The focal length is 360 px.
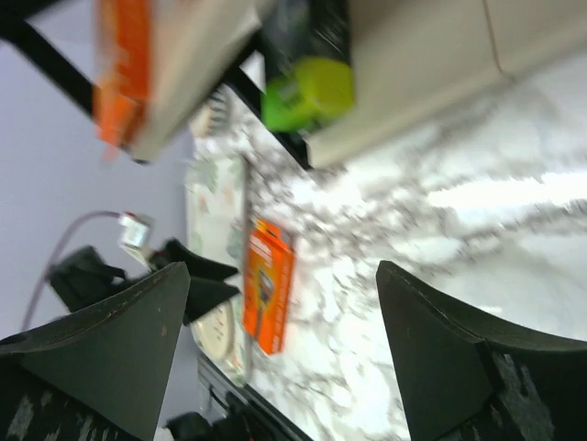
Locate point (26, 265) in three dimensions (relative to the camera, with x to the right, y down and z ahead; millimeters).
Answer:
(-552, 89, 728)

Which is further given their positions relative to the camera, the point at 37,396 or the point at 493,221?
the point at 493,221

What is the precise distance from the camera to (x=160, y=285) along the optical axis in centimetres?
11.7

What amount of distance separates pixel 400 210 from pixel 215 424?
21.56 inches

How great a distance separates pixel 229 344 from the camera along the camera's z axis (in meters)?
0.72

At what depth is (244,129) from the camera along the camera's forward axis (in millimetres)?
650

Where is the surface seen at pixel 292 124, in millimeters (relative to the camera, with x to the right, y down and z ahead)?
(-4, -108, 398)

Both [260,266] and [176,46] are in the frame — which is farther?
[260,266]

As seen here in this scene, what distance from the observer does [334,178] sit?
44.9 centimetres

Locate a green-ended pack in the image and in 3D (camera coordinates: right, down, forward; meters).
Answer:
[307,87], at (0.012, -0.132, 0.354)

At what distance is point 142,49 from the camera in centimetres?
24.5

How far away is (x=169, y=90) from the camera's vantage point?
0.22 meters

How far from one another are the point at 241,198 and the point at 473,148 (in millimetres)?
431

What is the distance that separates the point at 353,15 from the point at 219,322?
0.61 metres

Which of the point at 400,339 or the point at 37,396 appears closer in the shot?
the point at 37,396

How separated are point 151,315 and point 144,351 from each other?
0.01 meters

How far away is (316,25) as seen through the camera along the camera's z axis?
34.9 cm

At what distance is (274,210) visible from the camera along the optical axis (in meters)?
0.57
